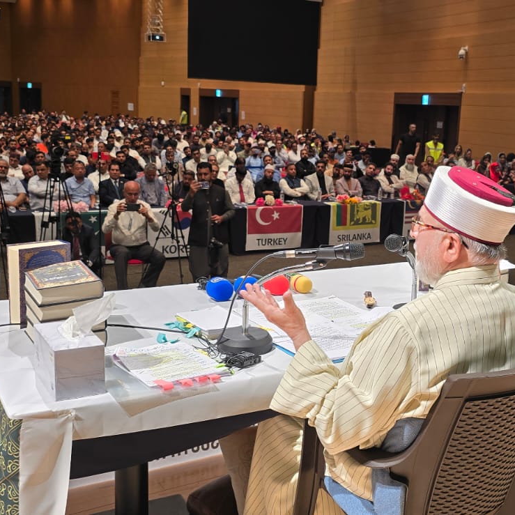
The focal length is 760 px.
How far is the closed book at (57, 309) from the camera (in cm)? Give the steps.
Edge pixels: (27, 297), (98, 298)
Real size ≈ 21.3 cm
Size in the image = √((98 - 27)² + (298 - 297)²) = 71 px
Distance = focal length × real size / size in the image = 760 × 21.3 / 71 = 228.0 cm
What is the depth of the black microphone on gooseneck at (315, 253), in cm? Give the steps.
Edge pixels: (265, 256), (364, 255)
Real size ≈ 33.9 cm
Size in the image = √((364 - 265)² + (256 - 255)²) = 99 px
Distance = focal length × real size / size in the image = 760 × 33.9 / 99 = 260.2 cm
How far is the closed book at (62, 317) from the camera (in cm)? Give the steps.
Edge pixels: (27, 317), (107, 322)
Real size ≈ 24.4 cm
Size in the image = √((107 - 27)² + (322 - 317)²) = 80 px
Distance = focal length × real size / size in the image = 760 × 24.4 / 80 = 231.8 cm
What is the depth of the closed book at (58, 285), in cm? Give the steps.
Edge pixels: (25, 289), (100, 278)
Real size ≈ 23.3 cm
Size in the image = √((100 - 25)² + (289 - 278)²) = 76 px
Distance = focal length × real size / size in the image = 760 × 23.3 / 76 = 233.0 cm
